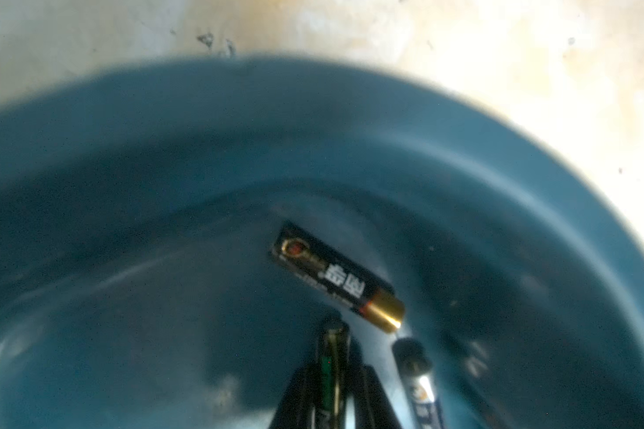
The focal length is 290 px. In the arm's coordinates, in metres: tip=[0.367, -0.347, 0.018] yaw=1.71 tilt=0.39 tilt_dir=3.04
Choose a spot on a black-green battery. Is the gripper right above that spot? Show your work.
Black-green battery: at (331, 395)
Spot straight below the gripper: (342, 380)
Gap right in the image ≈ -0.004 m
Gap up in the image ≈ 0.001 m
Image right, in the arm's axes = (cos(yaw), sin(yaw)) = (cos(1.71), sin(1.71)) = (-0.139, 0.990)
Image up, in the arm's axes = (-sin(yaw), cos(yaw)) = (-0.990, -0.139)
Move = gap right * image right + gap up * image up = -0.004 * (-0.139, 0.990) + 0.001 * (-0.990, -0.139) = (0.000, -0.004) m
New position = tip + move = (0.367, -0.347) + (0.000, -0.004) = (0.367, -0.351) m
Length of the move = sqrt(0.000^2 + (-0.004)^2) = 0.004 m
Lined up (within 0.02 m)? 0.004 < 0.02, so yes
